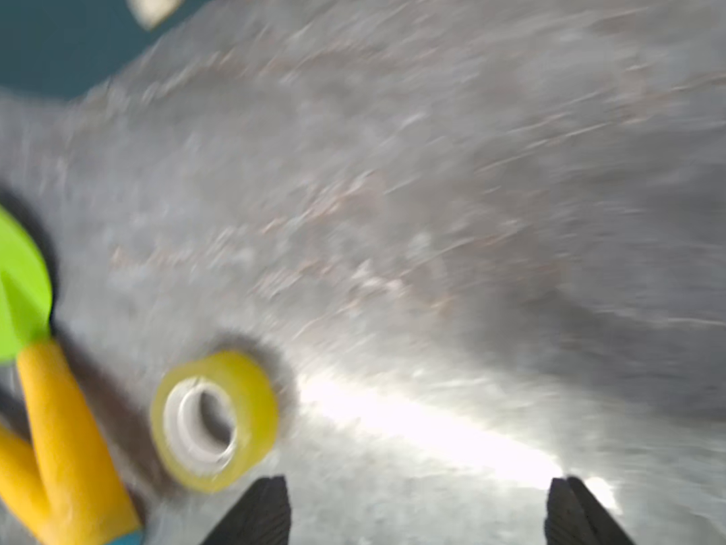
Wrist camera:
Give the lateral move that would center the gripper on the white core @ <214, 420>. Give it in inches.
left 3.5 inches
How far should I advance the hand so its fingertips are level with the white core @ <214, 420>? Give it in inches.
3.3 inches
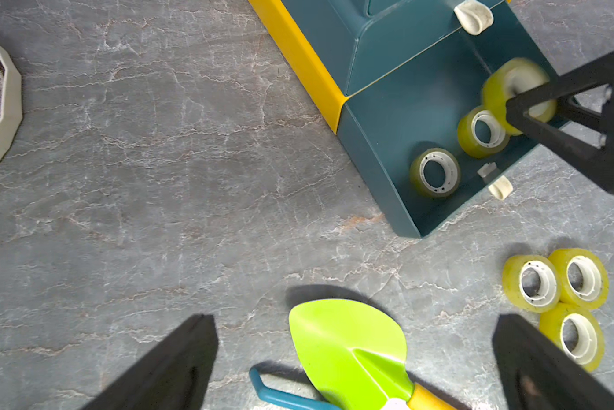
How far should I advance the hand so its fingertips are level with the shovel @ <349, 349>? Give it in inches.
3.4 inches
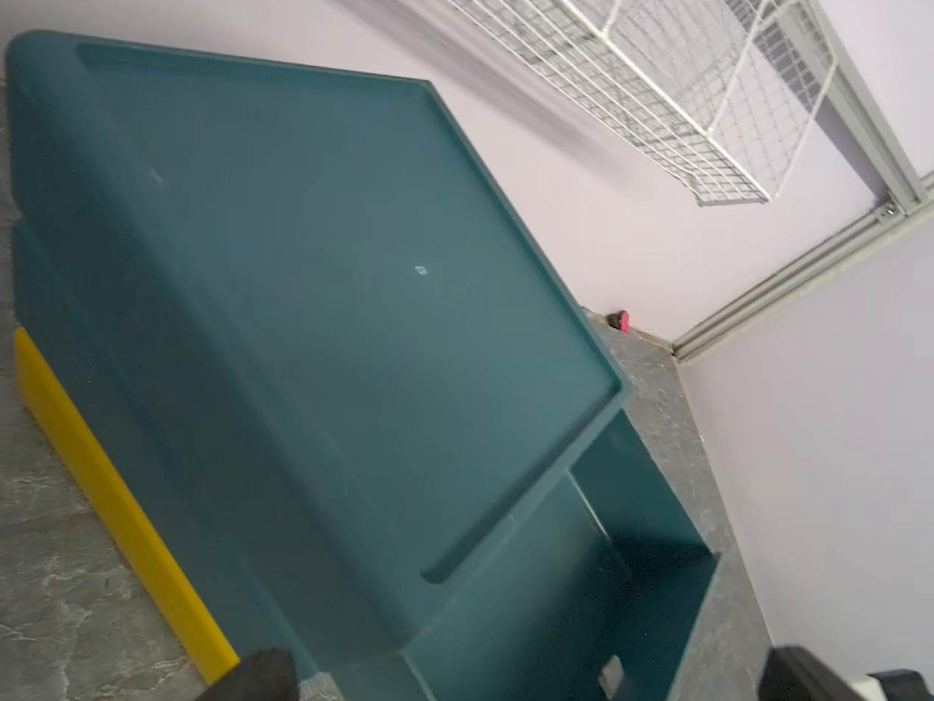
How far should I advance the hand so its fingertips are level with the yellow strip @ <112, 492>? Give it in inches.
5.3 inches
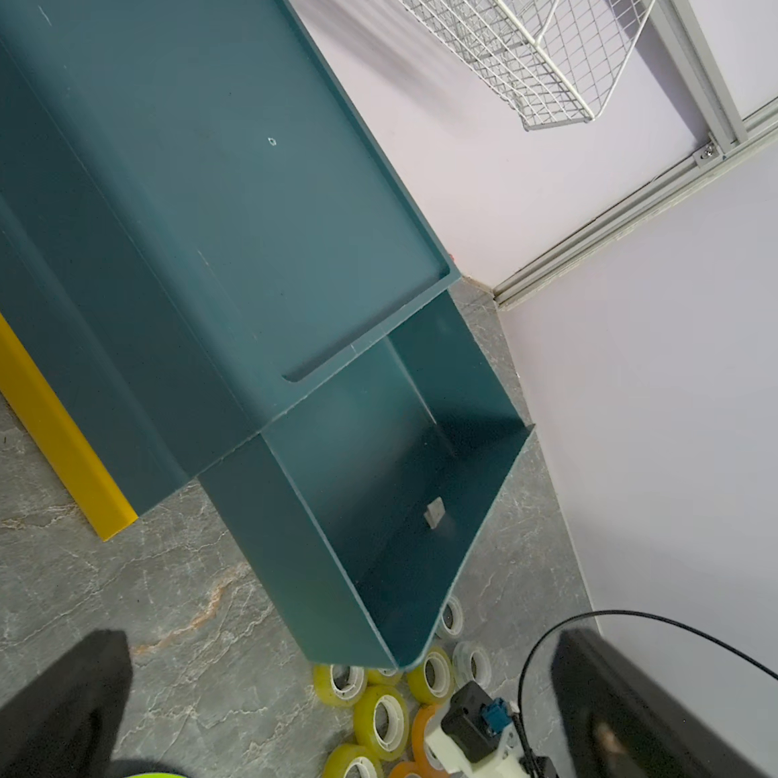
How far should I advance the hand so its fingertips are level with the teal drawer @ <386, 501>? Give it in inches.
6.2 inches
